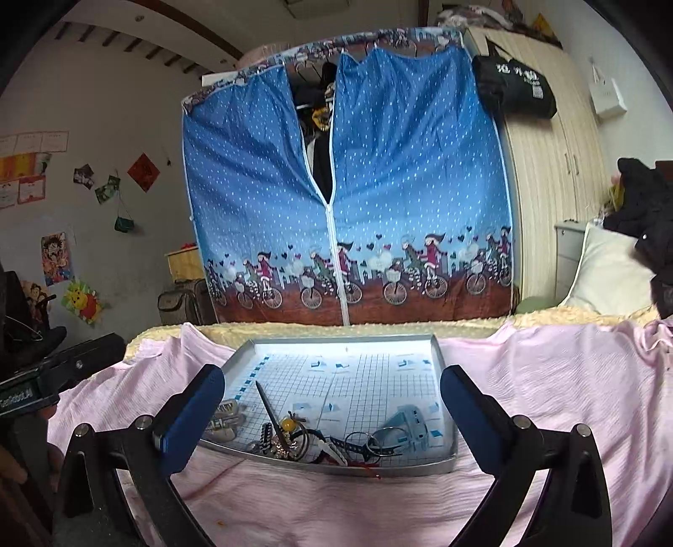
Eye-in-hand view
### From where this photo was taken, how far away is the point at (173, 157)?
about 218.6 cm

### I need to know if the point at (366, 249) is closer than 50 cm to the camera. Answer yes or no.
no

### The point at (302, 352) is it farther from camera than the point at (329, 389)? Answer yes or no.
yes

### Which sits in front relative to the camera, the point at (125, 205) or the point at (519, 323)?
the point at (519, 323)

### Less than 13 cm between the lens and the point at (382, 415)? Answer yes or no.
no

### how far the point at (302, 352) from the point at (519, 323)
about 48.0 cm

